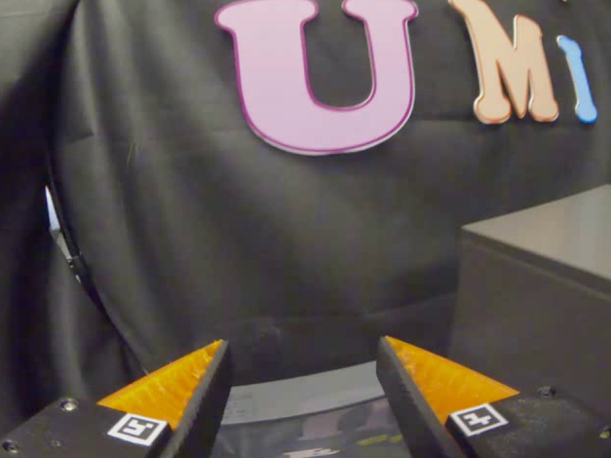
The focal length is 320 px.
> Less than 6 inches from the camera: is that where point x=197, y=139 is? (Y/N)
N
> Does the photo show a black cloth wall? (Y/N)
Y
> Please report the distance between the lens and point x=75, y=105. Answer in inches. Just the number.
12.2
